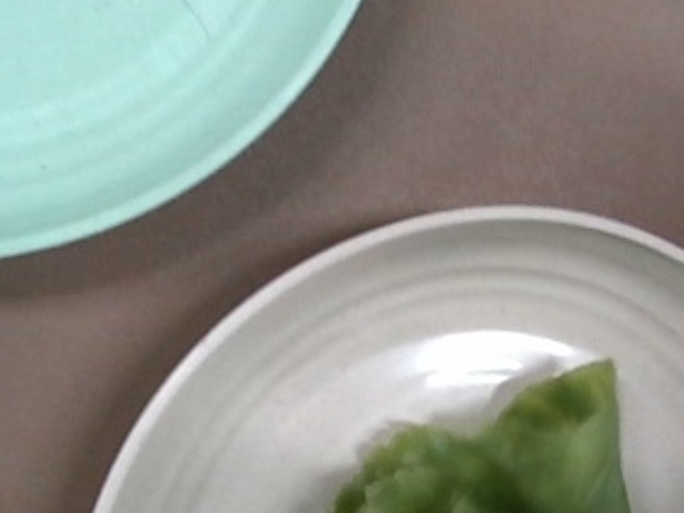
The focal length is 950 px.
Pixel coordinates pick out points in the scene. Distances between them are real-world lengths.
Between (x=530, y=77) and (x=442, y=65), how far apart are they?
0.075ft

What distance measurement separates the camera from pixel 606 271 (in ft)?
0.734

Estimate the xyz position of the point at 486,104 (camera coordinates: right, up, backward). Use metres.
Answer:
(0.036, 0.037, -0.237)

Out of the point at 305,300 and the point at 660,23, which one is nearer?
the point at 305,300

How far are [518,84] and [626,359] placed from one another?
0.074m

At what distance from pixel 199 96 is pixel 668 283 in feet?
0.376

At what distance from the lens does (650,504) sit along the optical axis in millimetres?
240

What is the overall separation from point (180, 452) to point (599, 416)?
9.7 cm

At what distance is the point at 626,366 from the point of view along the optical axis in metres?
0.235

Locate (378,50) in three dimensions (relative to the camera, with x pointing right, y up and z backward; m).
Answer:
(0.010, 0.048, -0.232)

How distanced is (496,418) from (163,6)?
121 millimetres

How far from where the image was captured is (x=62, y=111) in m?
0.214

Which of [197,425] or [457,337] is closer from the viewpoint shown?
[197,425]

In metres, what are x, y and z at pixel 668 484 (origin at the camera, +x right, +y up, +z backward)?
(0.087, -0.060, -0.239)

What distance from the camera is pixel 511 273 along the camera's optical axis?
0.736 feet

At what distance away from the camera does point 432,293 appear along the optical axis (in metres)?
0.222

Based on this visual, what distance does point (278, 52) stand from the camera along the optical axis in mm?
208

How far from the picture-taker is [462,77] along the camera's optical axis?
0.772ft

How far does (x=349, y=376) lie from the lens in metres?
0.223

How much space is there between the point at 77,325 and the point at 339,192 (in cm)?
6.6
